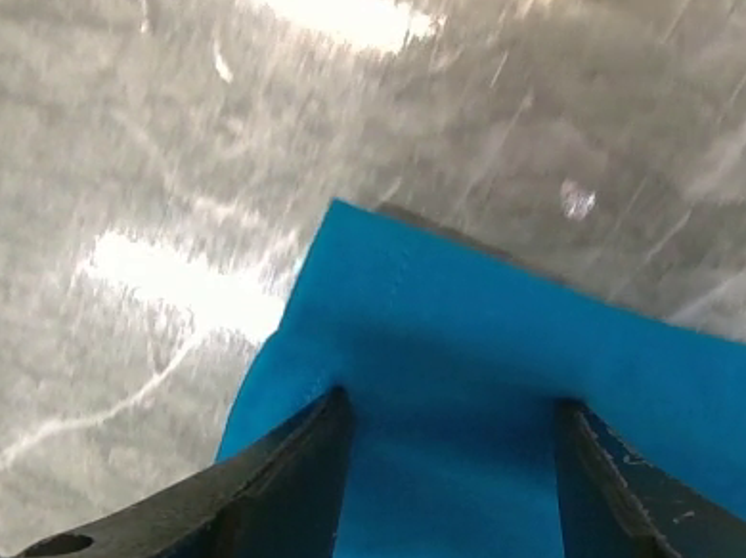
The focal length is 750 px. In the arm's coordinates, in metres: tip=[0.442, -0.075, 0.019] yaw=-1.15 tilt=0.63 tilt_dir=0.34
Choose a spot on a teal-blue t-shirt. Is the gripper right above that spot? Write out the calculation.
Teal-blue t-shirt: at (444, 339)
Going straight down, the gripper lands at: (449, 408)
Error right in the image ≈ -0.001 m
Error up in the image ≈ 0.015 m
Image right, in the arm's axes = (cos(yaw), sin(yaw)) = (cos(-1.15), sin(-1.15)) = (0.408, -0.913)
Image up, in the arm's axes = (-sin(yaw), cos(yaw)) = (0.913, 0.408)
Move = error right × image right + error up × image up = -0.001 × (0.408, -0.913) + 0.015 × (0.913, 0.408) = (0.013, 0.007) m
New position = tip + move = (0.442, -0.075) + (0.013, 0.007) = (0.455, -0.068) m
Length of the move = √(0.013² + 0.007²) = 0.015 m
Lined up (within 0.02 m)? 0.015 < 0.02, so yes
